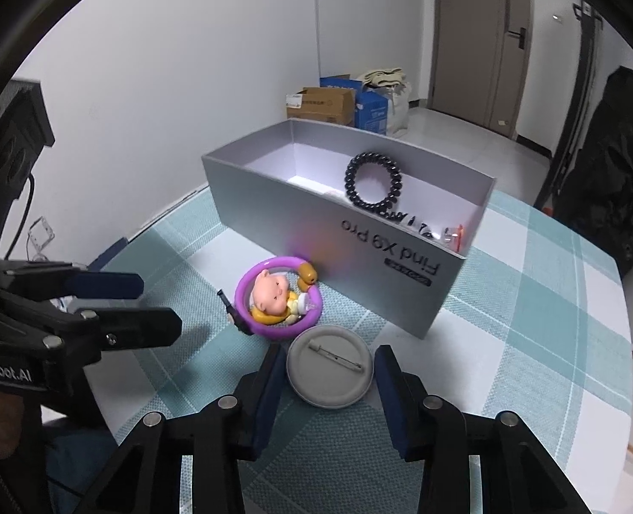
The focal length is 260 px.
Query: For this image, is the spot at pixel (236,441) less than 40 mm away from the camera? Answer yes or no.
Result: no
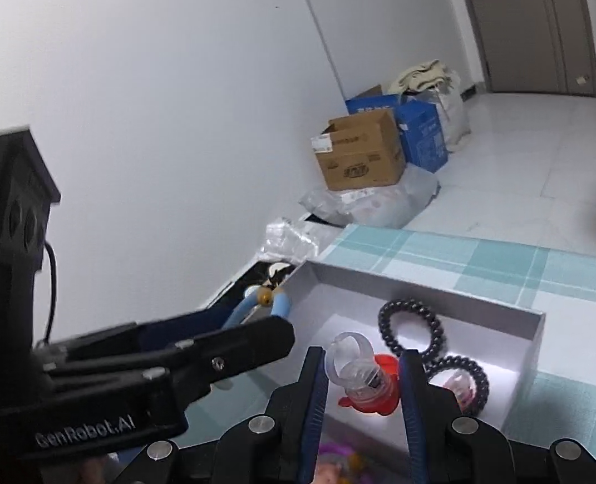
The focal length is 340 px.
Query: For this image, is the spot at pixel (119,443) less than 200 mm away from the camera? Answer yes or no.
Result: yes
